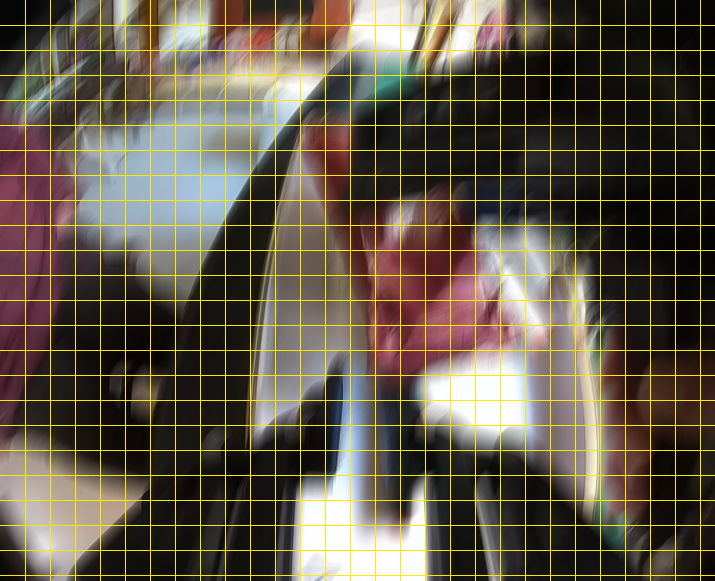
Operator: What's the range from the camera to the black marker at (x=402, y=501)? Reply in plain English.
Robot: Somewhere near 4.8 in.
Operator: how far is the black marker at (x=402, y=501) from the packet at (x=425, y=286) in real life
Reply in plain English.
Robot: Around 4.6 in, point to point.
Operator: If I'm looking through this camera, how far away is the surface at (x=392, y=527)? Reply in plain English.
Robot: Around 4.5 in.
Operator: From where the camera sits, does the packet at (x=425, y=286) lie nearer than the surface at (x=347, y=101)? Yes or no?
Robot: Yes.
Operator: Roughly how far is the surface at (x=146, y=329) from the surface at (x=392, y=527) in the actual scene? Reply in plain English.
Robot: They're about 15.1 in apart.
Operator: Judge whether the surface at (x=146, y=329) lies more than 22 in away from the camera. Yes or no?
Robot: No.
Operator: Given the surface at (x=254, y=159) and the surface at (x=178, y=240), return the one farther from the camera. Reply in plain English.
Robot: The surface at (x=254, y=159) is further away.
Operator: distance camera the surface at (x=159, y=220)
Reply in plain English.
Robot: It's 36.3 in away.
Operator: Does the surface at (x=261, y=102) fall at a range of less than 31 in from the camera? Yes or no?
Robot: No.
